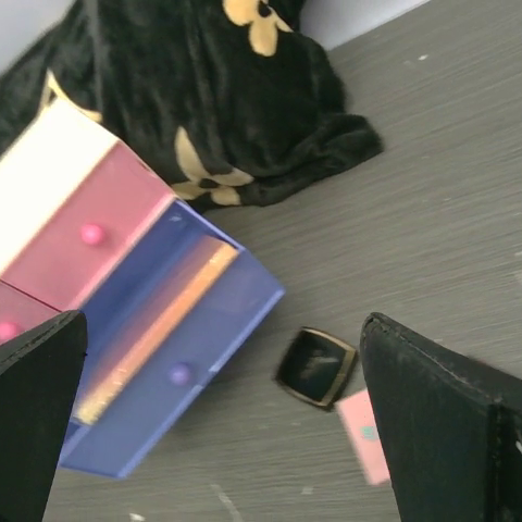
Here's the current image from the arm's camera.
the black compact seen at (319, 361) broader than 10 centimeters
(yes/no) No
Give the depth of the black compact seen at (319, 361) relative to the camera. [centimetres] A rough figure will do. 44 centimeters
